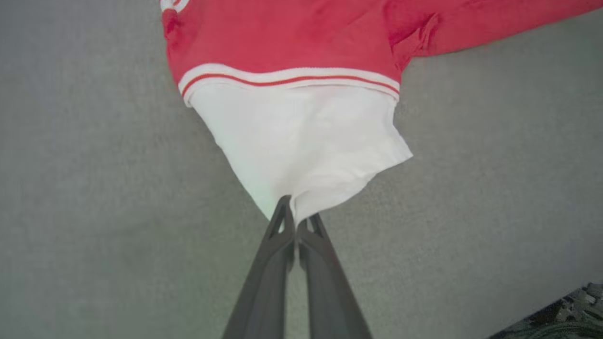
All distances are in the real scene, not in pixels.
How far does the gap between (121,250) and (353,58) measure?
218 mm

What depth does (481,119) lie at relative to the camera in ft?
0.672

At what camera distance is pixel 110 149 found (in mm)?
175

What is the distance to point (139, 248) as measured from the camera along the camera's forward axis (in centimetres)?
16.1

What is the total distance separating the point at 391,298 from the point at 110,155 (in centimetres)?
24.1

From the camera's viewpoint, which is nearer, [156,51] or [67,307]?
[67,307]

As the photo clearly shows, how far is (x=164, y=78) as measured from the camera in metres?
0.192

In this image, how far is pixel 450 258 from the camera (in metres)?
0.183

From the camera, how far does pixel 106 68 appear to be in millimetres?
193

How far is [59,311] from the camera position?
0.149m

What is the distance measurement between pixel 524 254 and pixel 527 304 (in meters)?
0.043

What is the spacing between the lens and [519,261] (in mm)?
190

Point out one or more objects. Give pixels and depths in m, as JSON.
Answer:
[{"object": "white sleeve", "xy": [305, 140], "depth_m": 0.155}]

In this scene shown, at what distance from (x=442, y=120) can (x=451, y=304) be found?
0.499ft

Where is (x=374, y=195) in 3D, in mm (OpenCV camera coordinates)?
(58, 20, 183)

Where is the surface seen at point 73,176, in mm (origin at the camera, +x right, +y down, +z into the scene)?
(-172, 5, 169)
